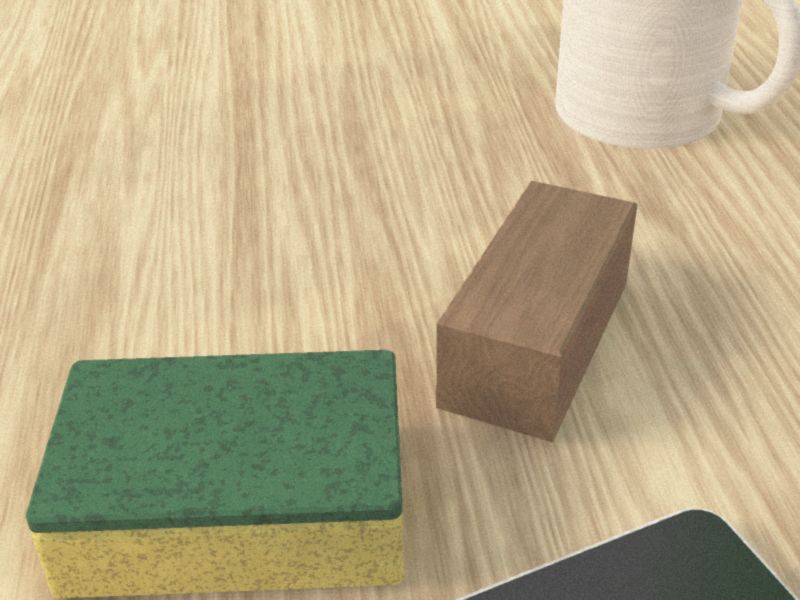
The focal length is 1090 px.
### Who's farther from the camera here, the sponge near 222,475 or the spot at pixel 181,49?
The spot at pixel 181,49.

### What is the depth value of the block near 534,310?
Around 34.1 cm.

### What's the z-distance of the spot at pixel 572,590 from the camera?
Around 29.4 cm.

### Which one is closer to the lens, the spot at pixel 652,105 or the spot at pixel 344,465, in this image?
The spot at pixel 344,465.

